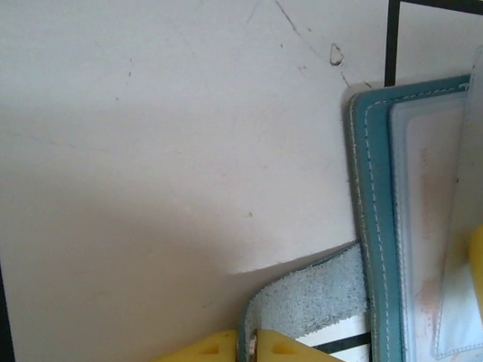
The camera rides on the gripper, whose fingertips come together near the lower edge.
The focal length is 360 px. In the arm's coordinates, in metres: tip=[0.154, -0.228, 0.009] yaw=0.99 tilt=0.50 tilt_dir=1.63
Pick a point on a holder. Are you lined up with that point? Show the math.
Holder: pixel (373, 226)
Going straight down, the gripper lands at: (243, 345)
Offset right in the picture ≈ 0.039 m
Offset up in the picture ≈ 0.030 m
Picture right, in the arm's axes = (cos(yaw), sin(yaw)) = (cos(0.99), sin(0.99)) = (0.549, 0.836)
Picture up, in the arm's axes = (-sin(yaw), cos(yaw)) = (-0.836, 0.549)
Move = offset right × picture right + offset up × picture up = 0.039 × (0.549, 0.836) + 0.030 × (-0.836, 0.549) = (-0.004, 0.049) m
Goal = tip + move = (0.154, -0.228) + (-0.004, 0.049) = (0.150, -0.179) m
Distance to move = √((-0.004)² + 0.049²) = 0.049 m
Lined up (within 0.02 m)? 0.049 ≥ 0.02, so no
